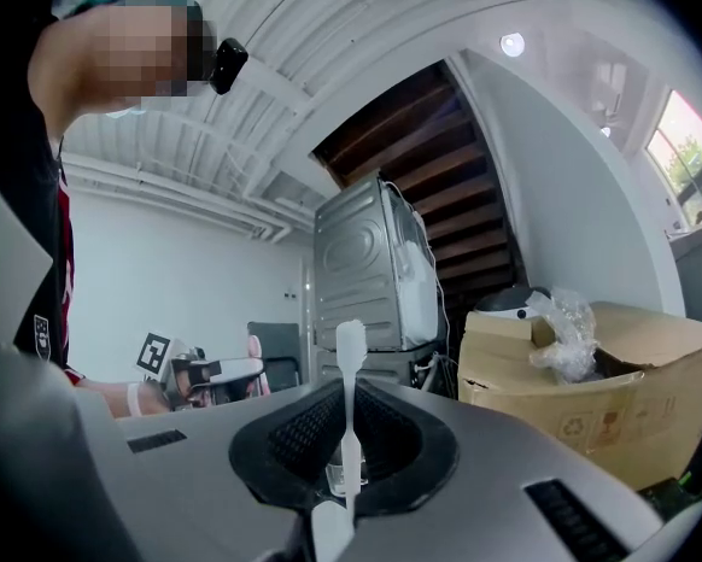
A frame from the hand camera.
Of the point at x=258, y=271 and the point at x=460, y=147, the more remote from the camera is the point at x=258, y=271.
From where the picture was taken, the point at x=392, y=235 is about 0.75 metres away.
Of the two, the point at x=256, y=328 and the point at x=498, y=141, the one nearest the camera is the point at x=498, y=141.
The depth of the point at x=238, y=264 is 1.99 metres.
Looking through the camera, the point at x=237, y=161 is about 1.48 metres away.
